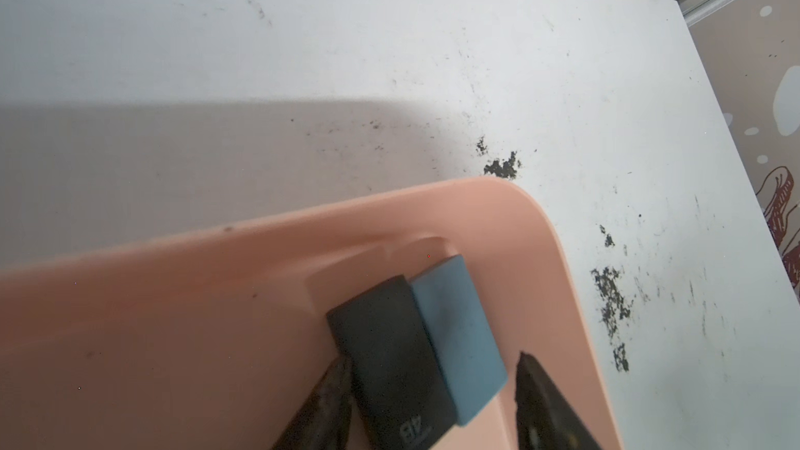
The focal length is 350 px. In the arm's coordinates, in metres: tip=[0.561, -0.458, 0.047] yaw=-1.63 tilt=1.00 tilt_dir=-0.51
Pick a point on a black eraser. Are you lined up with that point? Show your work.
Black eraser: at (394, 366)
Going straight down, the gripper lands at: (414, 368)
Gap right in the image ≈ -0.007 m
Gap up in the image ≈ 0.001 m
Image right, in the arm's axes = (cos(yaw), sin(yaw)) = (cos(-1.63), sin(-1.63)) = (-0.059, -0.998)
Image up, in the arm's axes = (-sin(yaw), cos(yaw)) = (0.998, -0.059)
Move = gap right × image right + gap up × image up = -0.007 × (-0.059, -0.998) + 0.001 × (0.998, -0.059) = (0.001, 0.007) m
Target = tip + move = (0.561, -0.458) + (0.001, 0.007) = (0.562, -0.451) m
Distance to move = √(0.001² + 0.007²) = 0.007 m
Lined up (within 0.02 m)? 0.007 < 0.02, so yes
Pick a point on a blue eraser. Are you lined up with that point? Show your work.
Blue eraser: at (456, 327)
Going straight down, the gripper lands at: (414, 368)
Gap right in the image ≈ 0.015 m
Gap up in the image ≈ 0.010 m
Image right, in the arm's axes = (cos(yaw), sin(yaw)) = (cos(-1.63), sin(-1.63)) = (-0.059, -0.998)
Image up, in the arm's axes = (-sin(yaw), cos(yaw)) = (0.998, -0.059)
Move = gap right × image right + gap up × image up = 0.015 × (-0.059, -0.998) + 0.010 × (0.998, -0.059) = (0.009, -0.016) m
Target = tip + move = (0.561, -0.458) + (0.009, -0.016) = (0.570, -0.474) m
Distance to move = √(0.009² + (-0.016)²) = 0.018 m
Lined up (within 0.02 m)? 0.018 < 0.02, so yes
